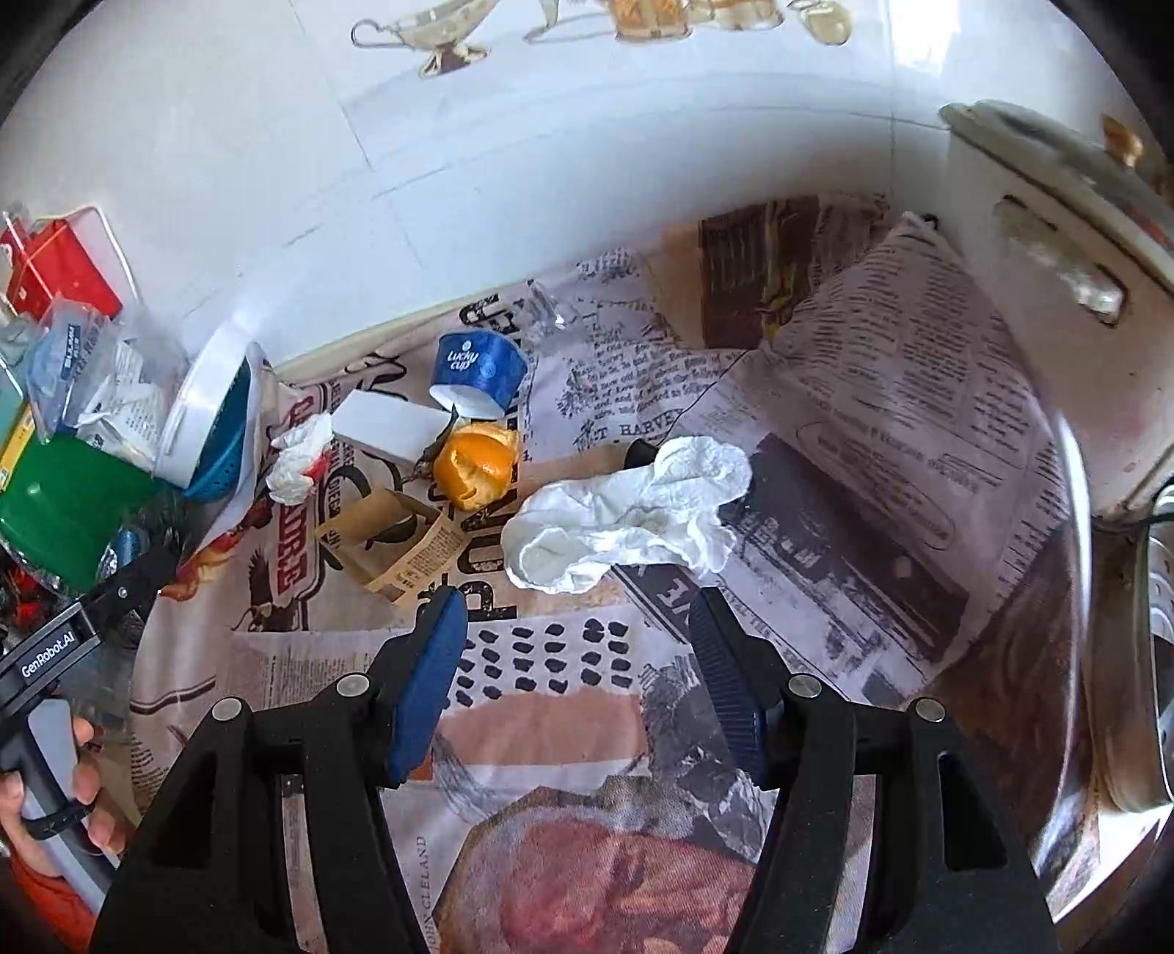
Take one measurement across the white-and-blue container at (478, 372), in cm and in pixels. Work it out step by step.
Real span: about 6.4 cm
Edges: (434, 365), (521, 382)
Apparent span = sqrt((521 - 434)^2 + (382 - 365)^2) = 89 px
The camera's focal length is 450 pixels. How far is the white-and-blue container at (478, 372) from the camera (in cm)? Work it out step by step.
Distance = focal length * real span / apparent span = 450 * 6.4 / 89 = 32.4 cm
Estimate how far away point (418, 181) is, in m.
0.29
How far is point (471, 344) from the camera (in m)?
0.30
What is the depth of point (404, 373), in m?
0.39
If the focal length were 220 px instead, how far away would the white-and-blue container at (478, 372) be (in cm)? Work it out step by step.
Distance = focal length * real span / apparent span = 220 * 6.4 / 89 = 15.8 cm
